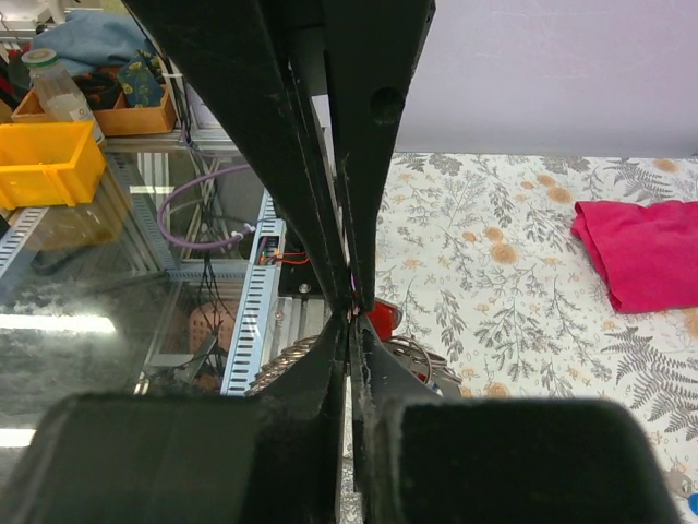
Tell me the distance between the camera and the surface at <629, 21>. Report lengths in millimetres. Digits only. 668
How far does the surface at <184, 369> lie from the point of view of this shot, in millimetres? Digits only. 498
Can you tell how far the surface at <662, 337> is from the camera, in millimetres? Digits only. 534
